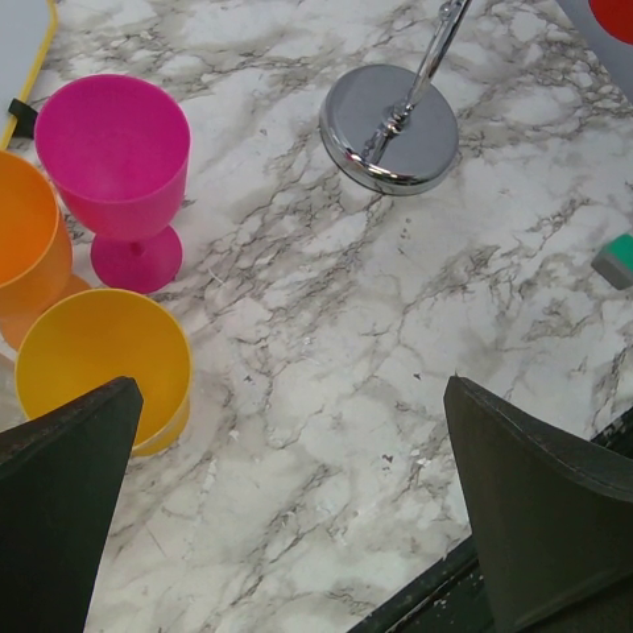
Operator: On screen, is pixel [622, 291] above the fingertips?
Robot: yes
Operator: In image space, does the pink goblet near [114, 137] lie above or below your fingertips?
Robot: above
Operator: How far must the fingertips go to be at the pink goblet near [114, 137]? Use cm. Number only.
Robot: 25.9
